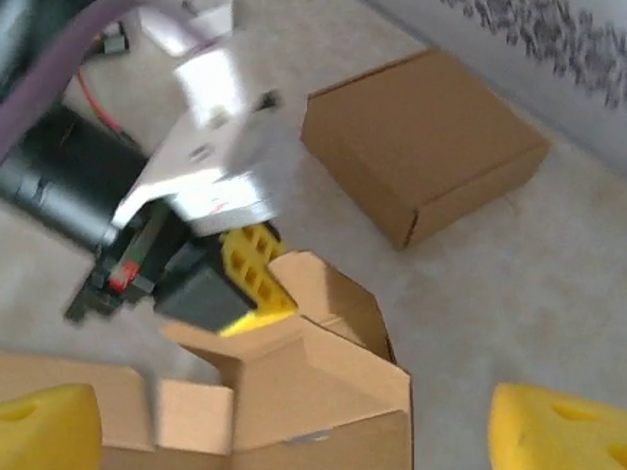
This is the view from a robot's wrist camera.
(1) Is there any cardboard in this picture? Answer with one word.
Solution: Yes
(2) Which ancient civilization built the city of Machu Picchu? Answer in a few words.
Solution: The Inca
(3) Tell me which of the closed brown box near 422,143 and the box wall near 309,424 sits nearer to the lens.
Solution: the box wall
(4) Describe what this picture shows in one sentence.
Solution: A mostly black robot arm with a pale bracket and a yellow part reaches toward an open brown cardboard box, with a closed brown box nearby on a greyish surface and two yellow gripper fingers at the bottom corners.
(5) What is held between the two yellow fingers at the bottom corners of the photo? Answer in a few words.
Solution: Nothing that can be seen
